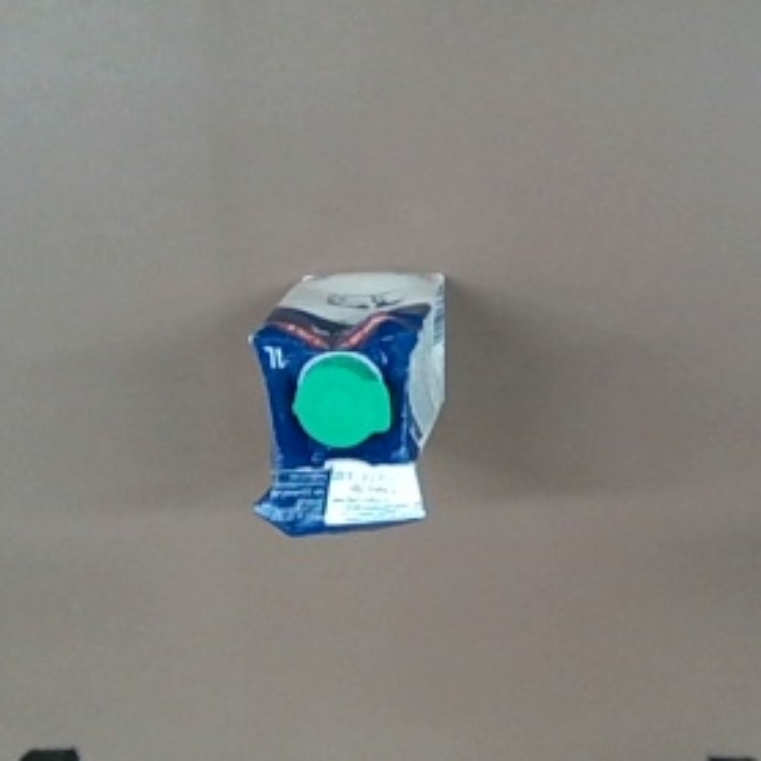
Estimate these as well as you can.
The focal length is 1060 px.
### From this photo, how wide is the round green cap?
Around 3.4 cm.

